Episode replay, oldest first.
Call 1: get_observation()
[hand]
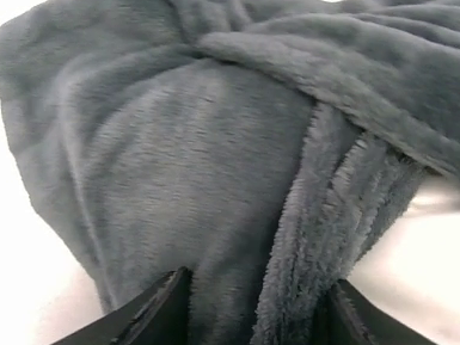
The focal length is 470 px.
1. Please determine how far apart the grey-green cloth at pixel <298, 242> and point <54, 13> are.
12.8 centimeters
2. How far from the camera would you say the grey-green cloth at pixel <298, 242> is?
12.6 centimeters
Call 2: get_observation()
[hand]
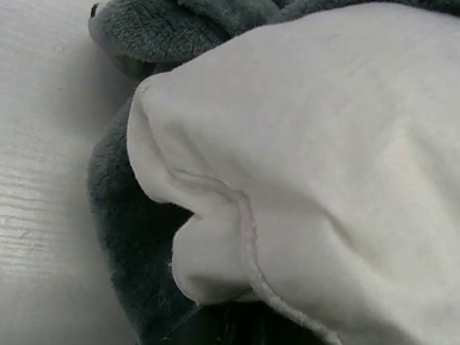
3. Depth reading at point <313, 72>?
10.8 centimeters
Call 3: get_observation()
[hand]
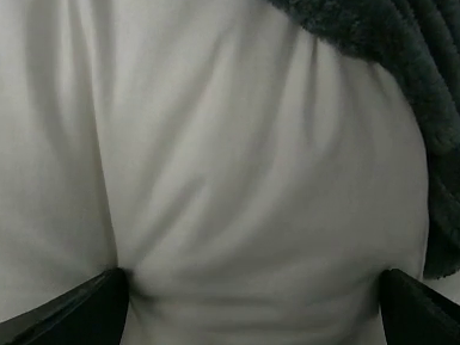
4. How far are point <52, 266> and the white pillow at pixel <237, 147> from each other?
6.8 centimeters
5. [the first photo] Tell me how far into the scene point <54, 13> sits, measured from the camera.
18.6 centimeters
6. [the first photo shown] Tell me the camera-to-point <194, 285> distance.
13.7 centimeters
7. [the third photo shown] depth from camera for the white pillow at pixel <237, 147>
12.9 centimeters
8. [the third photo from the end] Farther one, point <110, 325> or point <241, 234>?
point <241, 234>
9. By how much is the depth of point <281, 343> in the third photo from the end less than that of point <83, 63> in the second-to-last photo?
11.5 centimeters
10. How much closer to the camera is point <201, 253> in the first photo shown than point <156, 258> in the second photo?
3.1 centimeters
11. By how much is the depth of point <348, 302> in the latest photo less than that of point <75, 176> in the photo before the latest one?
8.3 centimeters
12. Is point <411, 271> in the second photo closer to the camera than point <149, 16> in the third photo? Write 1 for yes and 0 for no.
1
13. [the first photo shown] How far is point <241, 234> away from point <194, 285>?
2.1 centimeters
